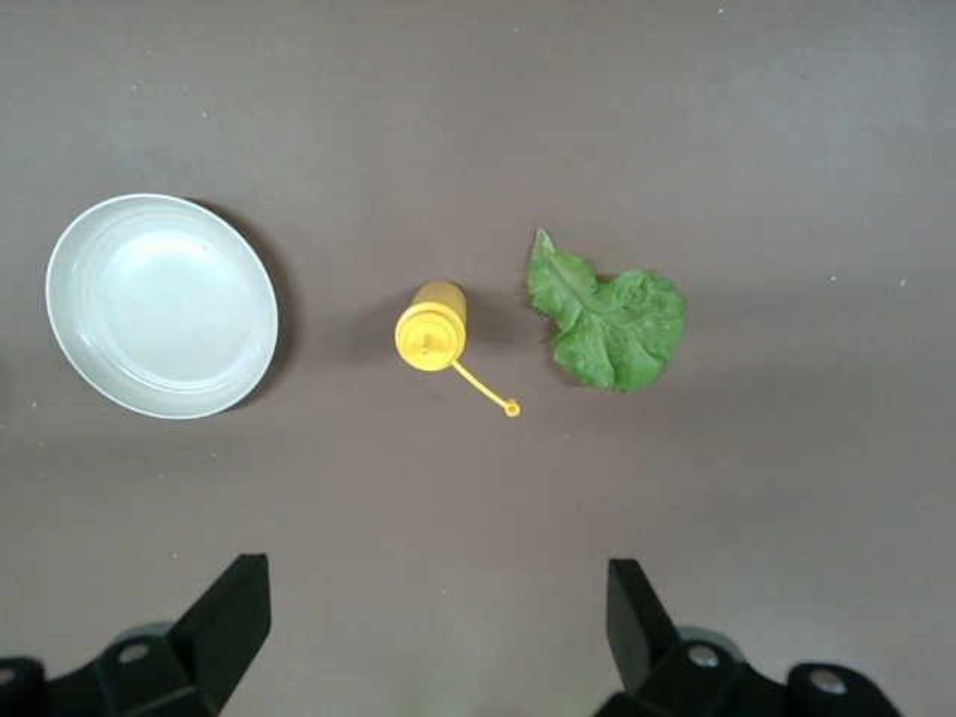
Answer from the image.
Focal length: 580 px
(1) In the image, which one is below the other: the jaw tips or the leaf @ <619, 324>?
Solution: the jaw tips
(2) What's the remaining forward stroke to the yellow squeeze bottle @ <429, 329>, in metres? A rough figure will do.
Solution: 0.22 metres
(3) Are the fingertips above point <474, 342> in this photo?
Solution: no
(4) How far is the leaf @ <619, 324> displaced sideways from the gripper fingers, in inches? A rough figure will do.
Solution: 5 inches to the right
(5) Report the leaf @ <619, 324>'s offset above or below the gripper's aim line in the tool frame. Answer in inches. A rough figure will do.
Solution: 2 inches up
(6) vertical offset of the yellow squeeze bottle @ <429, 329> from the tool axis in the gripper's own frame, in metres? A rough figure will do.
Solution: 0.06 metres up
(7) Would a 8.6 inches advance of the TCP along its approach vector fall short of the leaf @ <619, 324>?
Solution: yes
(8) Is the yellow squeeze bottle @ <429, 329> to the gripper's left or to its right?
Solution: left
